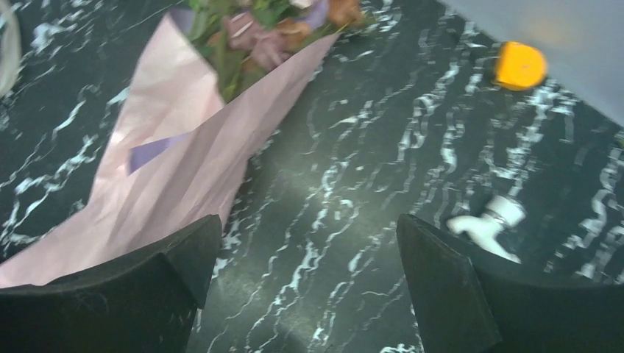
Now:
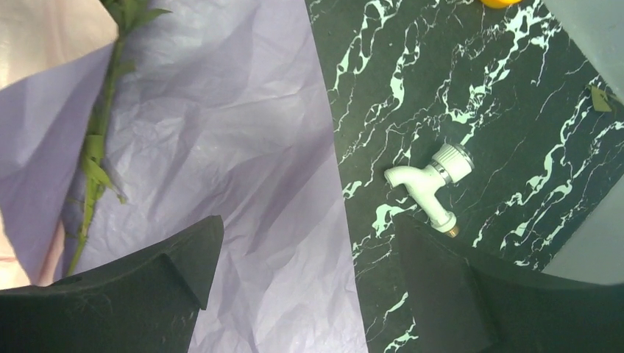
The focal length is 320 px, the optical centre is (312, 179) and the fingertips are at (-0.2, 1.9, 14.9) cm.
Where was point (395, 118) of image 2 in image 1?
[451, 178]
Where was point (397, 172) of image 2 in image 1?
[458, 221]
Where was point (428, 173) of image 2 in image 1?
[485, 220]
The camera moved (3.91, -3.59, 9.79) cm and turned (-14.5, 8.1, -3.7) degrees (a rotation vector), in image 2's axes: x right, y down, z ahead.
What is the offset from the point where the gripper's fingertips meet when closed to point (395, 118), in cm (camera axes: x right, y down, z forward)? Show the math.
In image 1: (451, 178)
Lens distortion: small
With the camera's turn undone = (451, 178) rotated by (14.5, -8.1, 3.7) degrees = (405, 105)
Disparity in y = 105 - 118 = -13 px
Pixels from centre = 105 - 179 = -74 px
Depth = (focal length · move down - pixels from centre · move ahead) / disparity = (320 · (-3.59) - (-74) · 9.79) / (-13) = (-1148.8 - (-724.46)) / (-13) = -424.34 / (-13) = 32.6 cm
Right of the camera = (x - centre x) · depth / focal length = (395 - 312) · 32.6 / 320 = 8.5 cm
Down from the camera = (y - centre y) · depth / focal length = (118 - 179) · 32.6 / 320 = -6.2 cm
From the fingertips = (right, down, depth) - fingertips = (8.5, -6.2, 32.6) - (-0.2, 1.9, 14.9) = (8.7, -8.1, 17.7) cm
Between the fingers? no
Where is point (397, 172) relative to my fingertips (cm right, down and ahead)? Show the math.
In image 1: (458, 221)
Lens distortion: small
With the camera's turn undone = (458, 221) rotated by (14.5, -8.1, 3.7) degrees = (405, 147)
Disparity in y = 147 - 172 = -25 px
Pixels from centre = 147 - 179 = -32 px
Depth = (focal length · move down - pixels from centre · move ahead) / disparity = (320 · (-3.59) - (-32) · 9.79) / (-25) = (-1148.8 - (-313.28)) / (-25) = -835.52 / (-25) = 33.4 cm
Right of the camera = (x - centre x) · depth / focal length = (397 - 312) · 33.4 / 320 = 8.9 cm
Down from the camera = (y - centre y) · depth / focal length = (172 - 179) · 33.4 / 320 = -0.7 cm
From the fingertips = (right, down, depth) - fingertips = (8.9, -0.7, 33.4) - (-0.2, 1.9, 14.9) = (9.1, -2.6, 18.5) cm
Between the fingers? no
